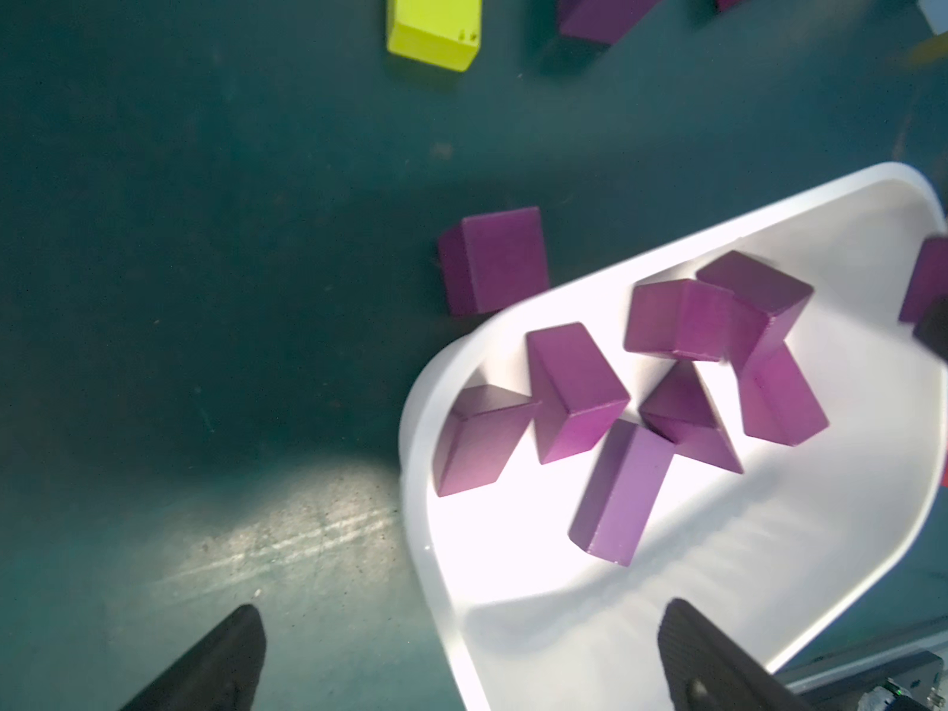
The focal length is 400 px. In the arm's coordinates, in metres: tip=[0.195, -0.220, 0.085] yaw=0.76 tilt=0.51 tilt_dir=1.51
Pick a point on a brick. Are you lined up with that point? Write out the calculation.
Brick: at (627, 477)
Where the gripper would land: (453, 598)
Offset right in the picture ~ 0.104 m
Offset up in the picture ~ -0.001 m
Picture right, in the arm's axes = (cos(yaw), sin(yaw)) = (cos(0.76), sin(0.76)) = (0.725, 0.689)
Picture up, in the arm's axes = (-sin(yaw), cos(yaw)) = (-0.689, 0.725)
Move = offset right * picture right + offset up * picture up = 0.104 * (0.725, 0.689) + (-0.001) * (-0.689, 0.725) = (0.076, 0.071) m
Target = tip + move = (0.195, -0.220) + (0.076, 0.071) = (0.271, -0.149) m
Length of the move = sqrt(0.076**2 + 0.071**2) = 0.104 m
Lined up (within 0.02 m)? 0.104 >= 0.02, so no
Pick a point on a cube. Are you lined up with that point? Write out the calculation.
Cube: at (576, 386)
Where the gripper would land: (453, 598)
Offset right in the picture ~ 0.067 m
Offset up in the picture ~ 0.041 m
Picture right, in the arm's axes = (cos(yaw), sin(yaw)) = (cos(0.76), sin(0.76)) = (0.725, 0.689)
Picture up, in the arm's axes = (-sin(yaw), cos(yaw)) = (-0.689, 0.725)
Move = offset right * picture right + offset up * picture up = 0.067 * (0.725, 0.689) + 0.041 * (-0.689, 0.725) = (0.020, 0.076) m
Target = tip + move = (0.195, -0.220) + (0.020, 0.076) = (0.215, -0.144) m
Length of the move = sqrt(0.020**2 + 0.076**2) = 0.079 m
Lined up (within 0.02 m)? 0.079 >= 0.02, so no
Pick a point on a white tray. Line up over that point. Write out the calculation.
White tray: at (773, 544)
Where the gripper would land: (453, 598)
Offset right in the picture ~ 0.186 m
Offset up in the picture ~ -0.039 m (measured parallel to the ground, though from here the point appears above the landing spot)
Picture right, in the arm's axes = (cos(yaw), sin(yaw)) = (cos(0.76), sin(0.76)) = (0.725, 0.689)
Picture up, in the arm's axes = (-sin(yaw), cos(yaw)) = (-0.689, 0.725)
Move = offset right * picture right + offset up * picture up = 0.186 * (0.725, 0.689) + (-0.039) * (-0.689, 0.725) = (0.162, 0.100) m
Target = tip + move = (0.195, -0.220) + (0.162, 0.100) = (0.357, -0.120) m
Length of the move = sqrt(0.162**2 + 0.100**2) = 0.190 m
Lined up before the move (within 0.02 m)? 0.190 >= 0.02, so no
